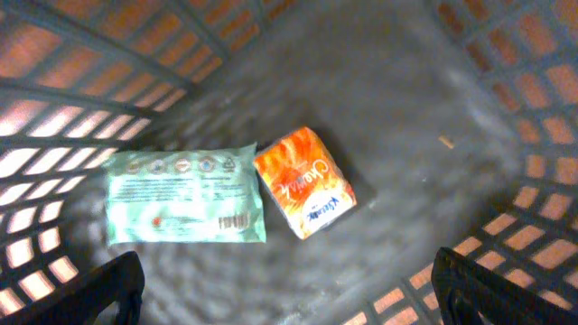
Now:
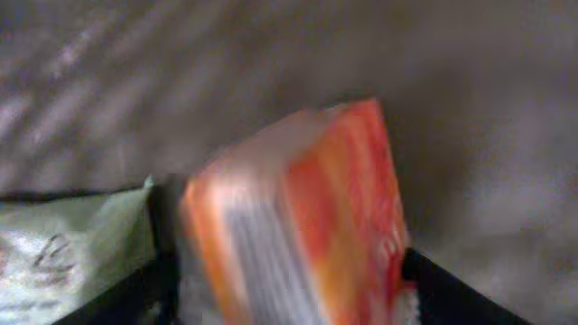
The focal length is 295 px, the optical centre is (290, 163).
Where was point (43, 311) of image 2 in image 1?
[226, 180]
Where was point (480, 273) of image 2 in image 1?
[374, 190]
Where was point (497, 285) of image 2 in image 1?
[380, 196]
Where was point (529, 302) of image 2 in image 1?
[393, 203]
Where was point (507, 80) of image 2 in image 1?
[383, 118]
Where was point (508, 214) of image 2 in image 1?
[385, 167]
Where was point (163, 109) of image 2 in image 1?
[260, 119]
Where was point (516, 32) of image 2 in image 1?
[386, 102]
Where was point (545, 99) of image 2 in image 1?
[397, 125]
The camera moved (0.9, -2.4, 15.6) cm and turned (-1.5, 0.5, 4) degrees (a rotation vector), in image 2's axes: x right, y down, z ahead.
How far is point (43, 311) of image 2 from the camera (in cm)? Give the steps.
Match in image 1: (226, 180)
Lens distortion: small
With the camera's turn undone = (226, 180) rotated by (1.5, -0.5, -4) degrees = (224, 177)
Parallax in x = 224 - 43 = 181 px
Pixels from centre = 224 - 290 = -66 px
Depth = (focal length * move right - pixels from centre * move ahead) / parallax = (295 * 0.9 - (-66) * 15.6) / 181 = (265.5 - (-1029.6)) / 181 = 1295.1 / 181 = 7.2 cm
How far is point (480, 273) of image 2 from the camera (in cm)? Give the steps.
Match in image 1: (374, 190)
Lens distortion: small
With the camera's turn undone = (374, 190) rotated by (1.5, -0.5, -4) degrees = (372, 176)
Parallax in x = 372 - 480 = -108 px
Pixels from centre = 372 - 290 = 82 px
Depth = (focal length * move right - pixels from centre * move ahead) / parallax = (295 * 0.9 - 82 * 15.6) / (-108) = (265.5 - 1279.2) / (-108) = -1013.7 / (-108) = 9.4 cm
